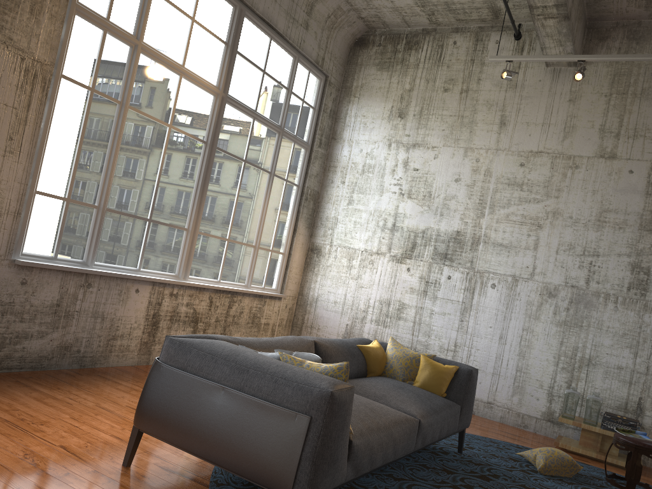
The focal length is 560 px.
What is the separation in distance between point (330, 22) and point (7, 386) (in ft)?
21.0

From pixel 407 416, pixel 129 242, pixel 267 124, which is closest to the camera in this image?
pixel 407 416

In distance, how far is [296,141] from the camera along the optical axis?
8170mm

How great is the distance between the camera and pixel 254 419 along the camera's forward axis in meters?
2.96

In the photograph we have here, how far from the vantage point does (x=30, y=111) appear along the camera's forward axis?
4.65 m

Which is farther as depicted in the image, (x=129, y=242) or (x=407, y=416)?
(x=129, y=242)

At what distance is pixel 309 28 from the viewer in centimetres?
789

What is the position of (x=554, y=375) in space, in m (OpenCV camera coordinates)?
(2.82, 1.40, 6.95)

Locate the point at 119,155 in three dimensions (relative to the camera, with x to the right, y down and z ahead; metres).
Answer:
(-2.04, -1.06, 5.57)

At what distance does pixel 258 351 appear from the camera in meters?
3.55

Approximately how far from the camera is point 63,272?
5166mm

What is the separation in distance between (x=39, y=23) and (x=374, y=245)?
16.7ft

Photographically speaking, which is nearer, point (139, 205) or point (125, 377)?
point (125, 377)

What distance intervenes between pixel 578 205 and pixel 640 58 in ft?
5.95

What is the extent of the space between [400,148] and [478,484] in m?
5.15

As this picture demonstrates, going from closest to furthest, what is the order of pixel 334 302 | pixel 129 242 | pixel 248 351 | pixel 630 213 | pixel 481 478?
pixel 248 351
pixel 481 478
pixel 129 242
pixel 630 213
pixel 334 302

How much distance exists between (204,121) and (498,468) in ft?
15.7

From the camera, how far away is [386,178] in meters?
8.34

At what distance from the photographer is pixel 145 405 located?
3.34 meters

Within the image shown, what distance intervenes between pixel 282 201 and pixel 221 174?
1.39 m

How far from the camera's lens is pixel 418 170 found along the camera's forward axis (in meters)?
8.11

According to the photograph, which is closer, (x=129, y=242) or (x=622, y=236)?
(x=129, y=242)

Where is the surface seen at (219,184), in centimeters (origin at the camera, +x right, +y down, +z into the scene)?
(-130, -95, 692)
